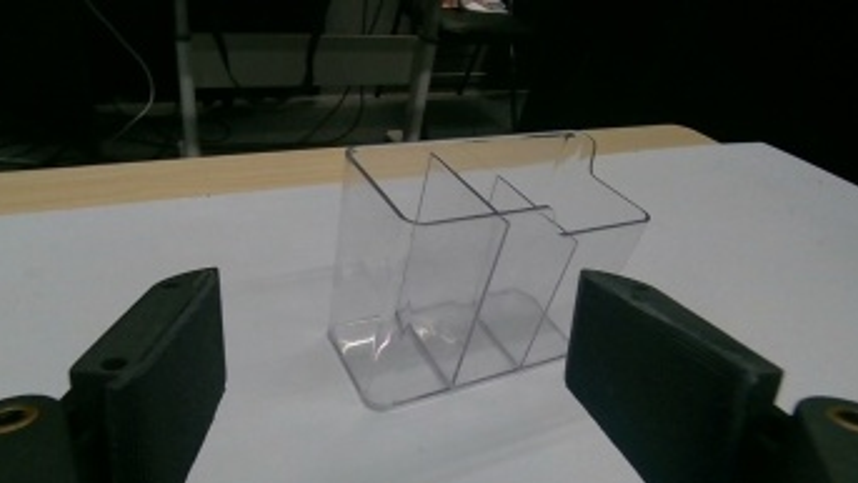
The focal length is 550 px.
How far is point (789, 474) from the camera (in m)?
0.06
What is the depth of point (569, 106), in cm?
136.8
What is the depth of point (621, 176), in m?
0.48
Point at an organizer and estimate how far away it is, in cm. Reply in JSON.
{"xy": [479, 218], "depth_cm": 20.2}
